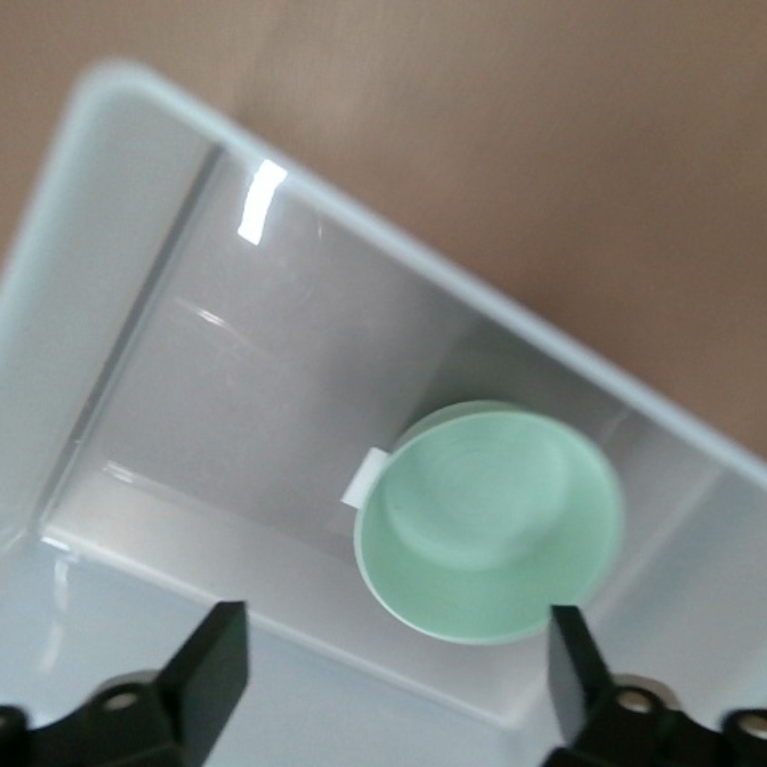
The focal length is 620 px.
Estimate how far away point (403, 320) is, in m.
0.285
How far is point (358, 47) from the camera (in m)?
0.247
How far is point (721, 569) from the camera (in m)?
0.312
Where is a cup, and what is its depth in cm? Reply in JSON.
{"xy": [491, 520], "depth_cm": 32.6}
